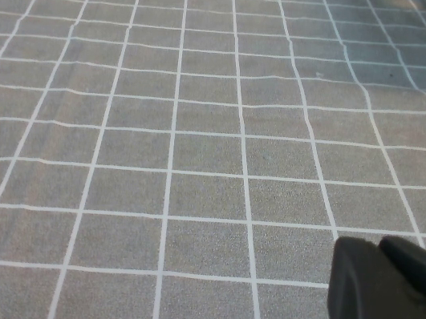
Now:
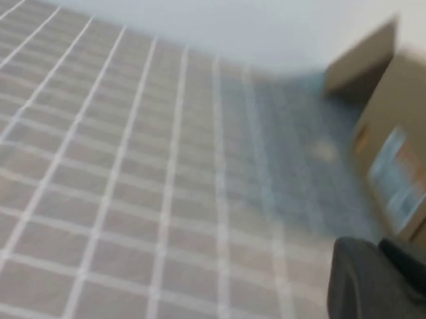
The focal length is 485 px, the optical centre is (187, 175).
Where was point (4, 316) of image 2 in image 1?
[104, 221]
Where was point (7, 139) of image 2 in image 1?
[66, 59]
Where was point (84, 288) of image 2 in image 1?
[174, 183]
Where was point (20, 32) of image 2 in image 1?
out of view
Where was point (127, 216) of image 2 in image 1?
[202, 109]
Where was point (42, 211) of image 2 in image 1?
[115, 120]
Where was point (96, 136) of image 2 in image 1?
[153, 37]
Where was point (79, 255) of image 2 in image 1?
[162, 154]
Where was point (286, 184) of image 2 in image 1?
[369, 44]
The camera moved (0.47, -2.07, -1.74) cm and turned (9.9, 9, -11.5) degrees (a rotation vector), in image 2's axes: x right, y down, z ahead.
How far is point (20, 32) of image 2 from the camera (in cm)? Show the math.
Match in image 1: out of view, so can't triangulate
Depth ≈ 60.7 cm
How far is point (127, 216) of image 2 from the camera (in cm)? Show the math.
Match in image 1: (202, 109)
Lens distortion: small
Corrected for the turn = (202, 109) rotated by (-9.9, -9, 11.5) degrees = (130, 189)
Shift in y = 189 - 216 = -27 px
Pixels from centre = 189 - 175 = 14 px
Depth = (focal length · move down - pixels from centre · move ahead) / shift = (485 · (-2.07) - 14 · (-1.74)) / (-27) = (-1003.95 - (-24.36)) / (-27) = -979.59 / (-27) = 36.3 cm
